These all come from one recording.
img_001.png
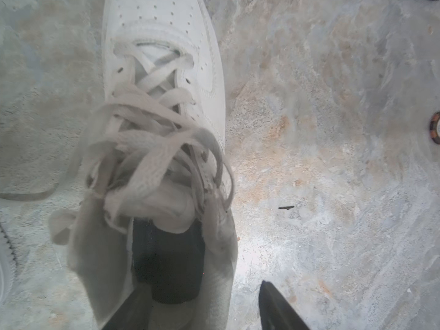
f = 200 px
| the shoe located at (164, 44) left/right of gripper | left |
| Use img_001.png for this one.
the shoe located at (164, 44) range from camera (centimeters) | 14 |
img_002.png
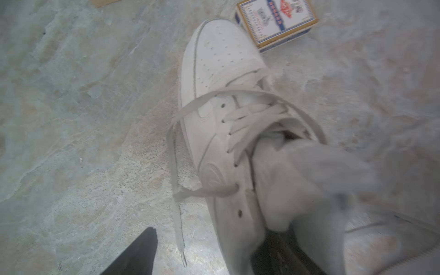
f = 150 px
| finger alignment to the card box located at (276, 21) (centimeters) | right by 8 / up by 13 |
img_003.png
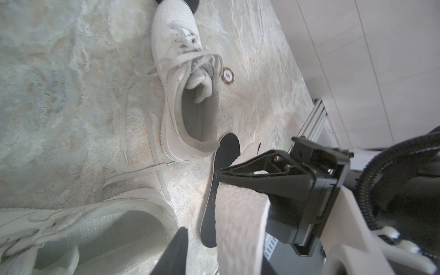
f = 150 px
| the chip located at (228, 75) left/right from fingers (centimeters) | right by 4 |
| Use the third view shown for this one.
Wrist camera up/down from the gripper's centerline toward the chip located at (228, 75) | up |
